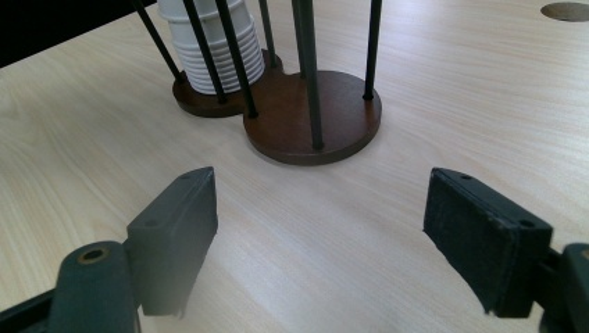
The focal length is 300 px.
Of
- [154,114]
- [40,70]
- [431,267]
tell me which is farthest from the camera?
[40,70]

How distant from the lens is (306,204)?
187 mm

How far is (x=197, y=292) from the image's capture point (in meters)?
0.16

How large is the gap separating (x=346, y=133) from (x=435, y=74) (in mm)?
117

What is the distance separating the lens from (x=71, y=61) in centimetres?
39.4

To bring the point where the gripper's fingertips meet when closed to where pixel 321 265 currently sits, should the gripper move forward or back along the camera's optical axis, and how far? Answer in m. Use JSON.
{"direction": "forward", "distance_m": 0.047}

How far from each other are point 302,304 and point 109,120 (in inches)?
9.92

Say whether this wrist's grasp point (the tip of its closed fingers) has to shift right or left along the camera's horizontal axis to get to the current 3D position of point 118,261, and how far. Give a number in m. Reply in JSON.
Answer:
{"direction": "left", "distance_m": 0.043}

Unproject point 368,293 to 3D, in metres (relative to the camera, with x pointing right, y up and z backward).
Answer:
(0.036, -0.062, -0.146)

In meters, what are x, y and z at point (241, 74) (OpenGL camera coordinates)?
(-0.037, 0.064, -0.210)

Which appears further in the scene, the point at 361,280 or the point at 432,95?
the point at 432,95

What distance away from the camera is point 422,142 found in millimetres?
210

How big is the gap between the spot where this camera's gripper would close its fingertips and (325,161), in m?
0.09

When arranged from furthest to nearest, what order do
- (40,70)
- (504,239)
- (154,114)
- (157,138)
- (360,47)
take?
(40,70)
(360,47)
(154,114)
(157,138)
(504,239)

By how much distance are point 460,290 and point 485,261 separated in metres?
0.08

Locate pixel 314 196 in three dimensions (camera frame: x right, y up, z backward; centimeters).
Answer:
(1.3, -1.9, -19.1)

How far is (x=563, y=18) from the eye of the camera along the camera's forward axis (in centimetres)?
29.8

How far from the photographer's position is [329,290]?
0.491 feet

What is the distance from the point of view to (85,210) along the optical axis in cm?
20.9

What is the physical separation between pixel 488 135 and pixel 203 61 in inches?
8.66

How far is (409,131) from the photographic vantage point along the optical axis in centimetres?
21.9

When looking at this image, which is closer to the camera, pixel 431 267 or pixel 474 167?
pixel 431 267

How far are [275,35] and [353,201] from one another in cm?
25.9

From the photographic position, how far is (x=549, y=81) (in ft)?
0.78

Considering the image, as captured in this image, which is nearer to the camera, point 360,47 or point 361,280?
point 361,280

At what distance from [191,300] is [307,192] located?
90mm

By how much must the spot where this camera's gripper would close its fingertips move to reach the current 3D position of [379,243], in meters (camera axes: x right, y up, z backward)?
(0.038, -0.035, -0.051)
